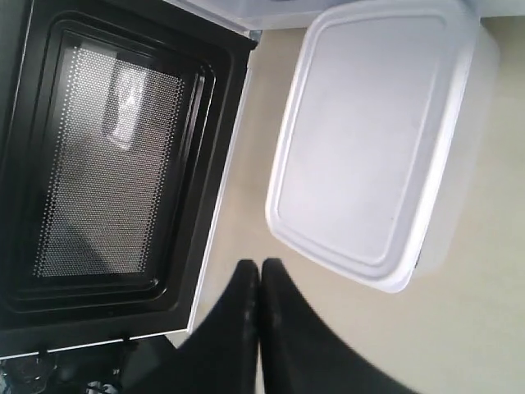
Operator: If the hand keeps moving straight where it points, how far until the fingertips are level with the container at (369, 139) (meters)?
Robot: The forward offset of the container at (369, 139) from the gripper's fingertips along the approach axis is 0.160m.
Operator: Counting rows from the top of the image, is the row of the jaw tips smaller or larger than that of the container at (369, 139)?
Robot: The row number is larger for the jaw tips.
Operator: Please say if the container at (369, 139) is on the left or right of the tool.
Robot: To center on the container at (369, 139), the arm must translate right.
